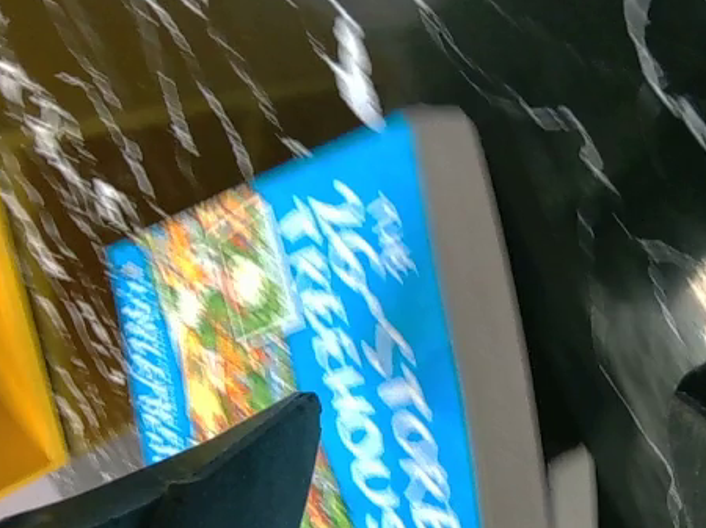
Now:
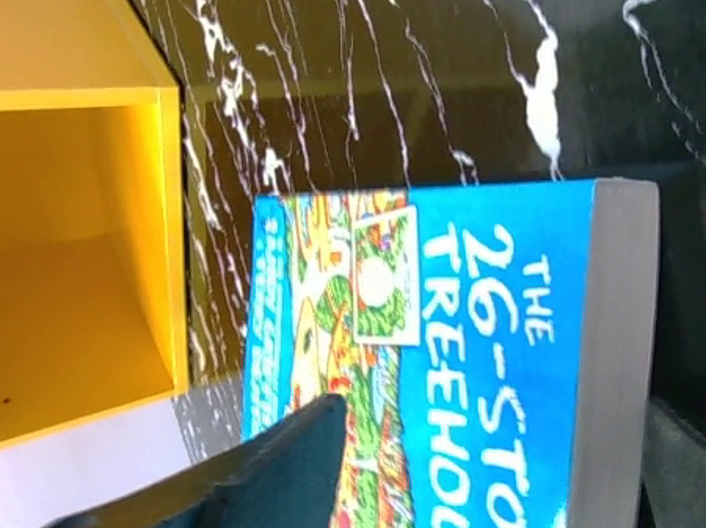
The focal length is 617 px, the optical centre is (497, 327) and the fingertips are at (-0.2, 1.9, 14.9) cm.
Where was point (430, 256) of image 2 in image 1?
[287, 235]
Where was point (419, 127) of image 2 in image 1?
[259, 139]
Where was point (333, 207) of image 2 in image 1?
[186, 228]
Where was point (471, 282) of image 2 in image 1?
[329, 250]
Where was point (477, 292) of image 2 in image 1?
[336, 256]
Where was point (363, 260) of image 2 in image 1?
[231, 268]
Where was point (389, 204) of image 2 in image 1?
[238, 203]
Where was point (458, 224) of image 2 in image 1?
[301, 194]
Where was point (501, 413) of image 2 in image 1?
[391, 354]
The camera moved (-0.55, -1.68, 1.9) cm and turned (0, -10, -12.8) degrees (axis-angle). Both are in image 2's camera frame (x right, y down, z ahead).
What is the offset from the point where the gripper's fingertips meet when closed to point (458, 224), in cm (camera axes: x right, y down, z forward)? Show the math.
In image 1: (301, 194)
Lens distortion: small
With the camera's turn undone = (301, 194) rotated by (0, 10, 12.8) degrees = (446, 172)
Shift in y = 172 - 224 = -52 px
Pixels from centre = 172 - 327 = -155 px
Depth = (focal length * move down - pixels from centre * move ahead) / shift = (617 * (-1.68) - (-155) * 1.9) / (-52) = (-1036.56 - (-294.5)) / (-52) = -742.06 / (-52) = 14.3 cm
Right of the camera = (x - centre x) * depth / focal length = (458 - 497) * 14.3 / 617 = -0.9 cm
Down from the camera = (y - centre y) * depth / focal length = (224 - 327) * 14.3 / 617 = -2.4 cm
Offset = (right, down, depth) - fingertips = (-0.9, -2.4, 14.3) - (-0.2, 1.9, 14.9) = (-0.7, -4.3, -0.6) cm
If I closed now, would that point be between the fingertips? no
